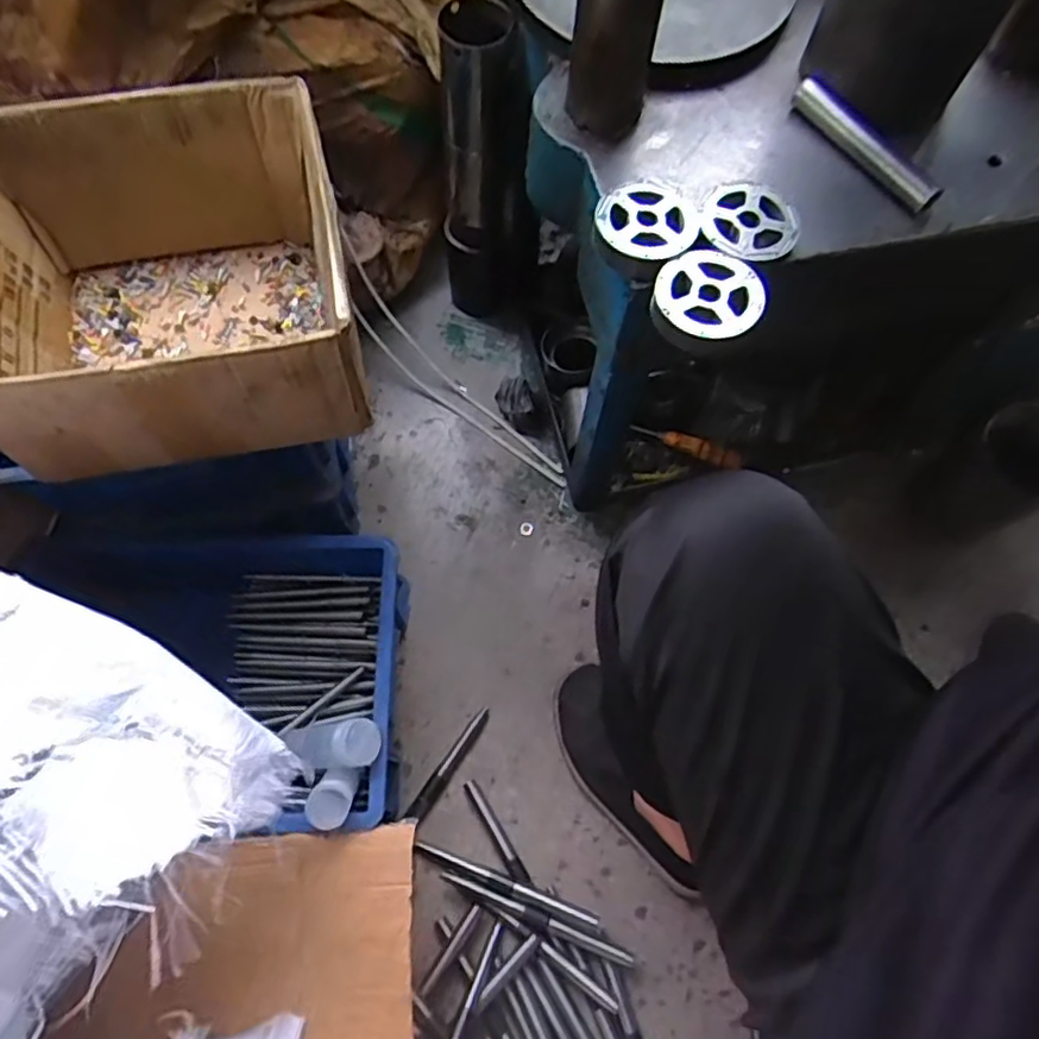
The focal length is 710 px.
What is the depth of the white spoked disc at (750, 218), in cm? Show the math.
Opposite edges: (700, 224), (799, 224)
Physical span ~ 7.5 cm
Span in the image = 799 - 700 = 99 px
Depth = focal length * physical span / span in the image = 710 * 7.5 / 99 = 53.8 cm
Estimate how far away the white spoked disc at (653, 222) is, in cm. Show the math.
Opposite edges: (594, 222), (699, 222)
Physical span ~ 7.9 cm
Span in the image = 699 - 594 = 105 px
Depth = focal length * physical span / span in the image = 710 * 7.9 / 105 = 53.4 cm
